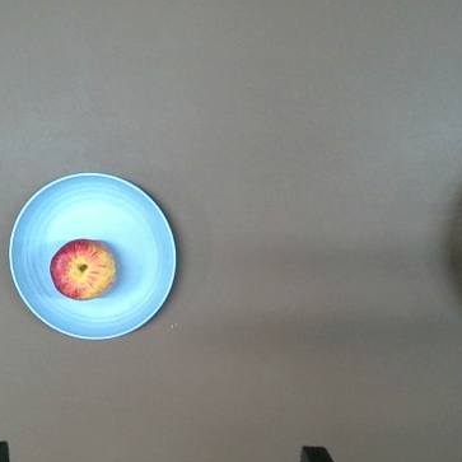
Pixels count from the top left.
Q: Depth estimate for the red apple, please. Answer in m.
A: approx. 0.552 m
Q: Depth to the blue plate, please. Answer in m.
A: approx. 0.595 m
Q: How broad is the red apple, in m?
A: approx. 0.072 m
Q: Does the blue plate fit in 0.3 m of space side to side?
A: yep
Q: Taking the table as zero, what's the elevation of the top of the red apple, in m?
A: approx. 0.066 m
